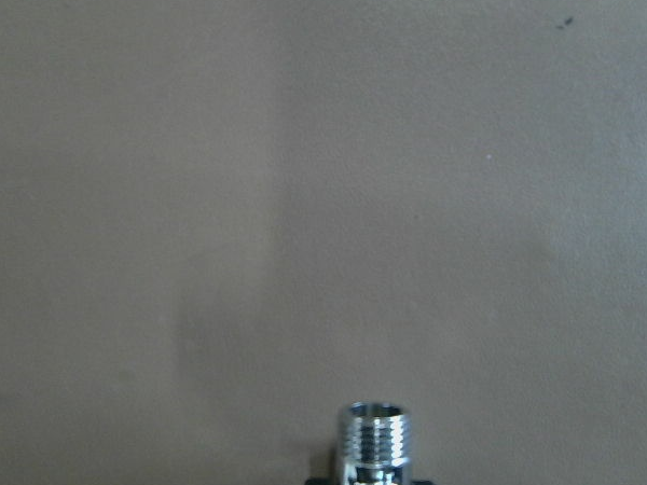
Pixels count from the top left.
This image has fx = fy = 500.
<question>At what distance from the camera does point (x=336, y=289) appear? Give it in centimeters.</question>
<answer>The depth is 16.7 cm.</answer>
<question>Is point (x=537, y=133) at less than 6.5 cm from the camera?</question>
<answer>No</answer>
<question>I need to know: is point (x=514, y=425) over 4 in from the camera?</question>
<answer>Yes</answer>
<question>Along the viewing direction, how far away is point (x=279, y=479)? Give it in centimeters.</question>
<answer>About 16.9 cm.</answer>
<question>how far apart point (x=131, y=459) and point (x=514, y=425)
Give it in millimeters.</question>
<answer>Roughly 131 mm.</answer>
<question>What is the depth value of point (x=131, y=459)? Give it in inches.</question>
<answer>About 6.8 in from the camera.</answer>
